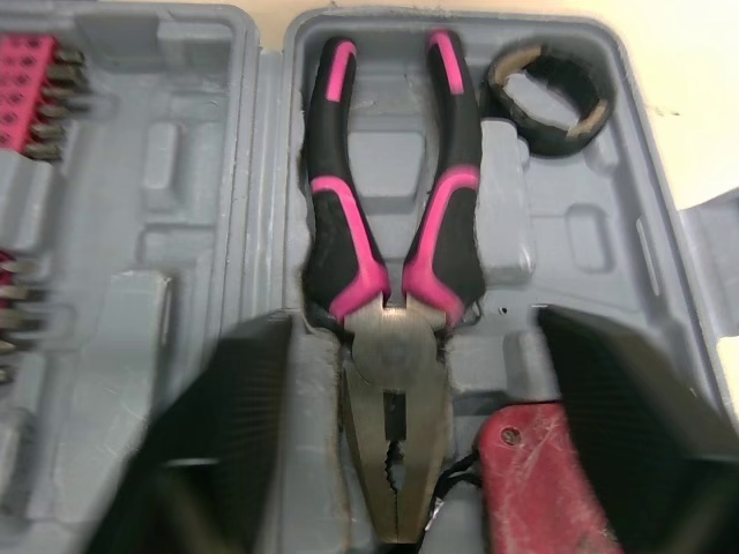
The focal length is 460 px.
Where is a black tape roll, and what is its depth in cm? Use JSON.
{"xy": [543, 98], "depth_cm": 16.0}
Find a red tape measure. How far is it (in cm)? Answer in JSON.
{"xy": [543, 485], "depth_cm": 10.5}
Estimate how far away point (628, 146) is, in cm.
14.7
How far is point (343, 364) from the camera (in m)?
0.12
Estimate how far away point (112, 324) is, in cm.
11.6
